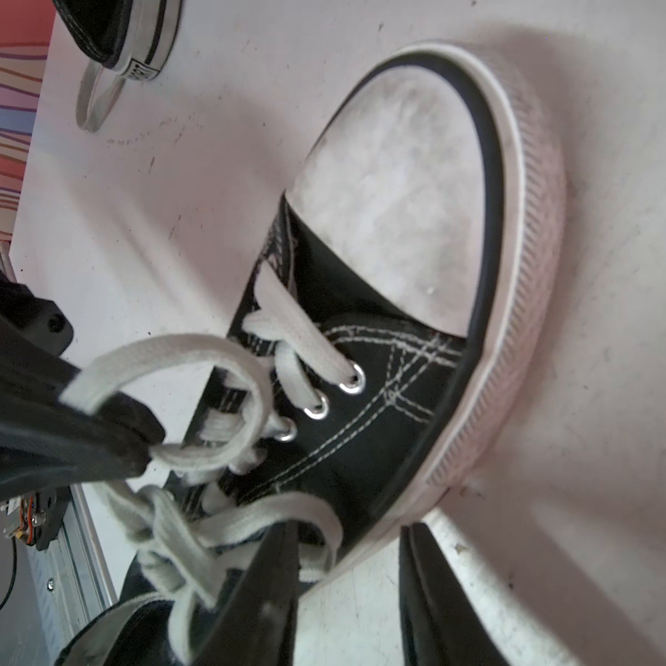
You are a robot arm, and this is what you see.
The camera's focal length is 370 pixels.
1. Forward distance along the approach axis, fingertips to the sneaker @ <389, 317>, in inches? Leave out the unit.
0.8
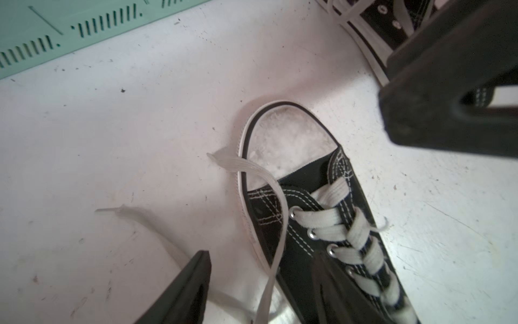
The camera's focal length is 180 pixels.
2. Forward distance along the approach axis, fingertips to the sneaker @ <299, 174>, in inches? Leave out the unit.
1.5
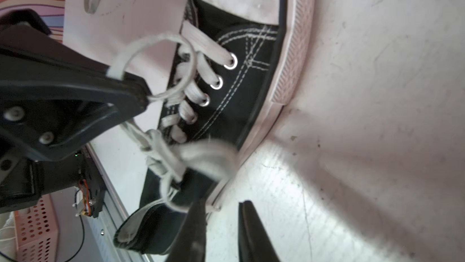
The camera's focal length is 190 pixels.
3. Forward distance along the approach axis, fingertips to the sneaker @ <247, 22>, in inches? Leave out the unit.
1.8
